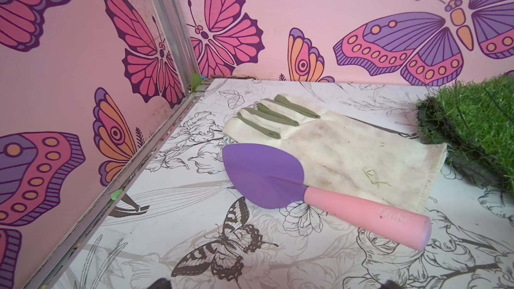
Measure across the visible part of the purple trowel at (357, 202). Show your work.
Real size ≈ 19.4 cm
Edges: (224, 165), (430, 223)
Apparent size = √((430 − 224)² + (223 − 165)²) = 214 px
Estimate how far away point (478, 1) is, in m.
0.298
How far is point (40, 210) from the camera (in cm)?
24.0
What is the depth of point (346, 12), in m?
0.334
